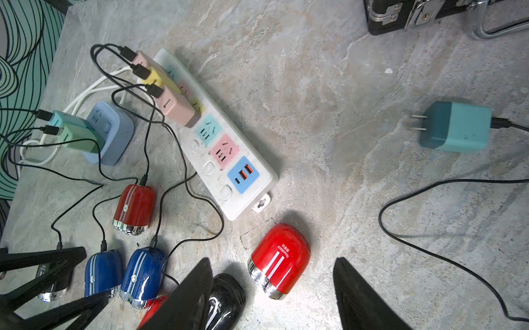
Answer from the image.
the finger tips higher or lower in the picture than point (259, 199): Lower
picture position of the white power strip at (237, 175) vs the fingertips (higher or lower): Higher
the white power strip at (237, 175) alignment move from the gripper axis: Left by 4.1 centimetres / down by 3.2 centimetres
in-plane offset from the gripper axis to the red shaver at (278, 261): Right by 0.9 centimetres / down by 9.4 centimetres
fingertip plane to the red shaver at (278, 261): 7.5 centimetres
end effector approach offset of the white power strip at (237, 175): 14.2 centimetres
